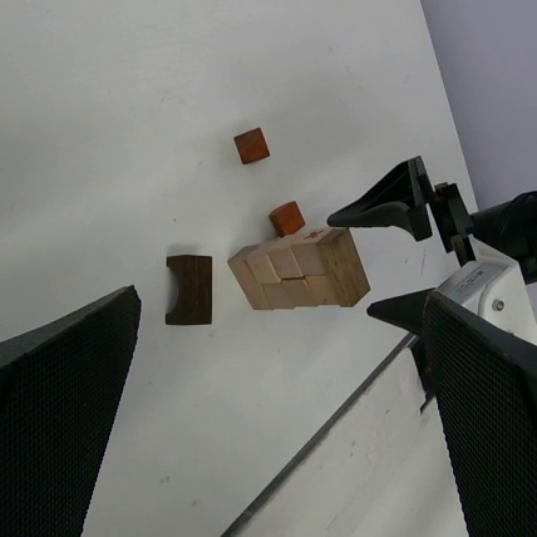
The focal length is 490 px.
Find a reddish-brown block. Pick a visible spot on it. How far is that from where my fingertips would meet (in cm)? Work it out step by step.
Where the fingertips would meet: pixel (278, 297), depth ~ 14.9 cm
Reddish-brown block: pixel (251, 144), depth ~ 48.8 cm
Forward = object depth - fingertip depth = 48.8 - 14.9 = 33.9 cm
Right of the fingertips ~ -4.0 cm
Down from the fingertips ~ -11.1 cm
Straight-line distance = sqrt(forward**2 + right**2 + down**2) = sqrt(33.9**2 + (-4.0)**2 + (-11.1)**2) = 35.9 cm
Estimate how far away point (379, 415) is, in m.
0.625
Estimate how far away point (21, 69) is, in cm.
36.2
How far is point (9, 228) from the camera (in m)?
0.347
